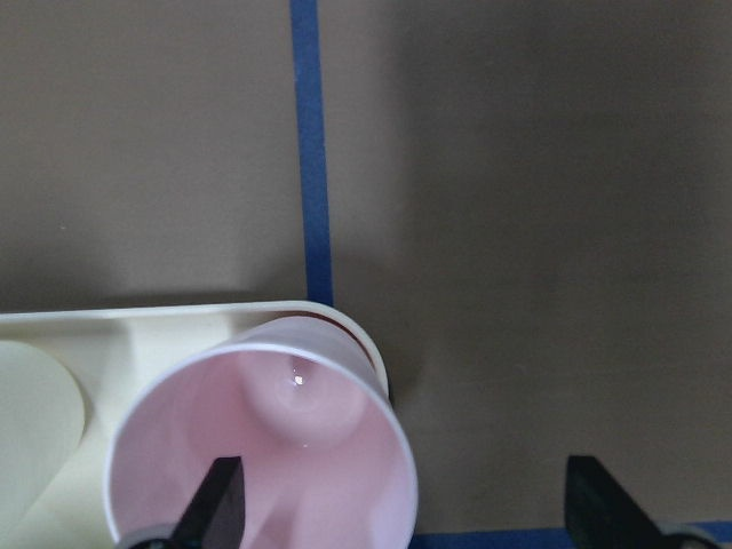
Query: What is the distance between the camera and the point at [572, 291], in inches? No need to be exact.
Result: 8 inches
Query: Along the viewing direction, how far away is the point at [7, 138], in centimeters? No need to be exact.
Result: 20 centimeters
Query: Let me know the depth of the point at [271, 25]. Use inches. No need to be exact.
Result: 8 inches
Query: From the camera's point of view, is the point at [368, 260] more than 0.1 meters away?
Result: Yes
